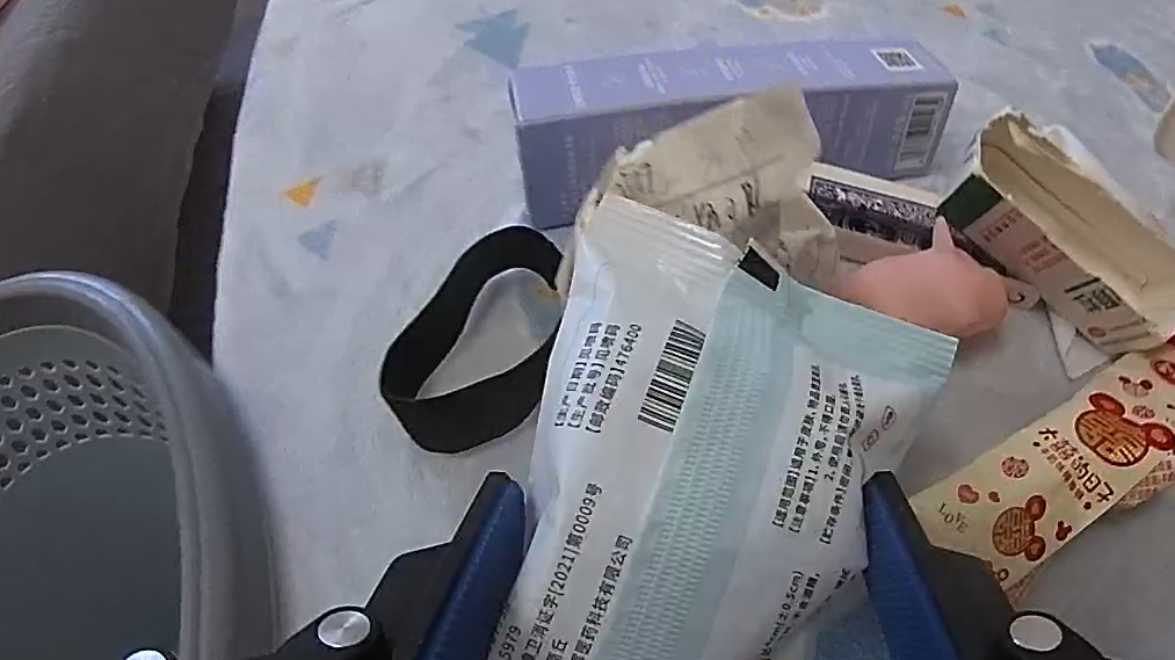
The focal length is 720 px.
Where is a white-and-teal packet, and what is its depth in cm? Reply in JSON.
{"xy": [686, 548], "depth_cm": 10.1}
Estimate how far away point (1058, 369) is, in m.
0.21
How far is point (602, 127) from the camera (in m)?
0.20
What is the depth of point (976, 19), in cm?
35.2
